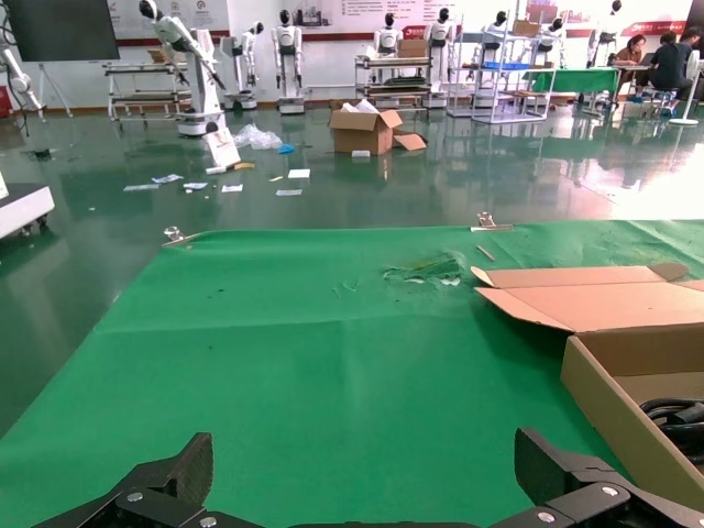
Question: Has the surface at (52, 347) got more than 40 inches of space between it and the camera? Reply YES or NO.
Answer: YES

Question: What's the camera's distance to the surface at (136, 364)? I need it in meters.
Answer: 0.449 meters

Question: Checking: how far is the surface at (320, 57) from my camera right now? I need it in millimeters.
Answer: 5390 millimeters

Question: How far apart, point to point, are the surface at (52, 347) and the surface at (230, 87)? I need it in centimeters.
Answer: 455.8 centimeters

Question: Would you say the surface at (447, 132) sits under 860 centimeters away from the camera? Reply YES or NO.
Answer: YES

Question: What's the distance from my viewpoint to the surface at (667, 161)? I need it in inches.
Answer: 148.2 inches

